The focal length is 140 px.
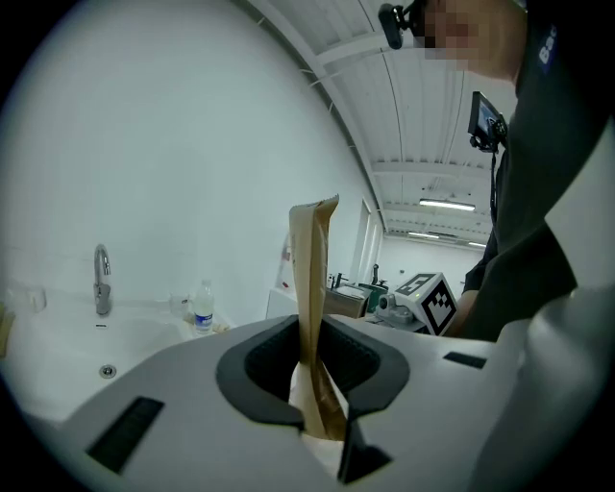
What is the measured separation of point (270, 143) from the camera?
2.669ft

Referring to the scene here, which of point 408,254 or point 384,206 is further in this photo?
point 408,254

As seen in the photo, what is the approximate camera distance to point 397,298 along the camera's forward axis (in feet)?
0.61

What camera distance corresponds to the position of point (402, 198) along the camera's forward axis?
3092 mm

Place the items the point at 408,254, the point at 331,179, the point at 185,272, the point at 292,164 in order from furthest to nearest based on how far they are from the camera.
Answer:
the point at 408,254 → the point at 331,179 → the point at 292,164 → the point at 185,272

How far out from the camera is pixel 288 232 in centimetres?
108.1

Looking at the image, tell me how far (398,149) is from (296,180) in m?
1.87

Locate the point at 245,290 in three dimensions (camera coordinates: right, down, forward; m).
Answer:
(-0.389, 0.284, 0.831)

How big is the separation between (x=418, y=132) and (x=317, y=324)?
241.8cm

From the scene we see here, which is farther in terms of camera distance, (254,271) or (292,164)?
(292,164)

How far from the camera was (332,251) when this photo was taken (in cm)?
173.1

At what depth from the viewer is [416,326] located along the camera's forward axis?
0.14 metres

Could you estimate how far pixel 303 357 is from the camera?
0.308 ft

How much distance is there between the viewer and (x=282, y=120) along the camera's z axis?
2.774 ft

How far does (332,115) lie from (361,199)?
4.942 feet

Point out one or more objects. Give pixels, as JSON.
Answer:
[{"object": "packet", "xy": [312, 289]}]

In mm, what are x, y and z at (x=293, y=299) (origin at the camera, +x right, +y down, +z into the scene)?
(-95, 345, 877)

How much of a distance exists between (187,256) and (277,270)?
23.47 inches
